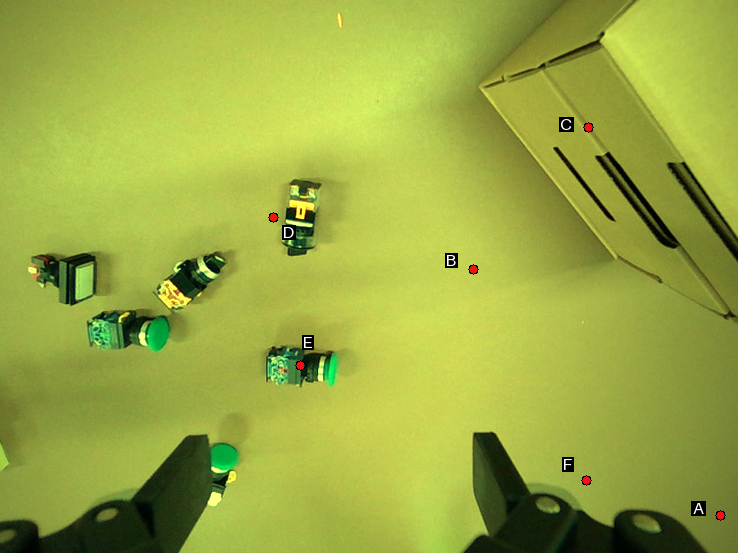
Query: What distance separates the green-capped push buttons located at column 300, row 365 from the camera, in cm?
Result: around 50.2cm
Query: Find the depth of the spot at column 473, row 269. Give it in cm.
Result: around 49.5cm
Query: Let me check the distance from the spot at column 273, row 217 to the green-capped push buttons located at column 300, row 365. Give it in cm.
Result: around 16.8cm
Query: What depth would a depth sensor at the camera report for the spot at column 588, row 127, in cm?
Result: around 28.1cm
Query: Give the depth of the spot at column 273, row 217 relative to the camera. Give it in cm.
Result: around 47.7cm
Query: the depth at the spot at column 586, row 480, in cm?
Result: around 58.8cm
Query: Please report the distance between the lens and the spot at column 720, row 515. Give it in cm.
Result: around 60.6cm
